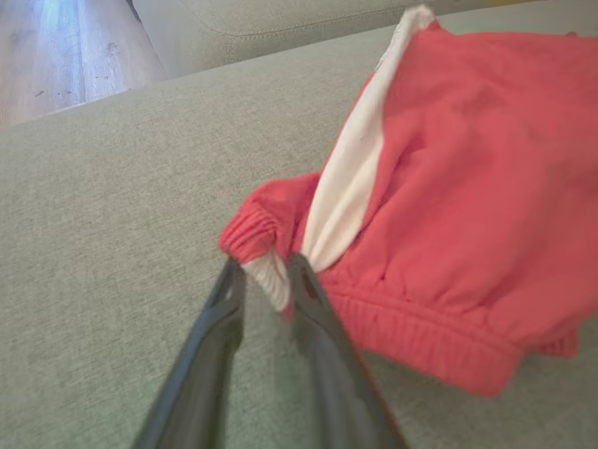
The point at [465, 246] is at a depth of 108 mm.
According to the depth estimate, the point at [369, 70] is 256 mm from the camera.
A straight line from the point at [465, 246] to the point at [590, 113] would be 141 mm long.
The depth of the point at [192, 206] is 157 mm.
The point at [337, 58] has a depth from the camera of 276 mm.
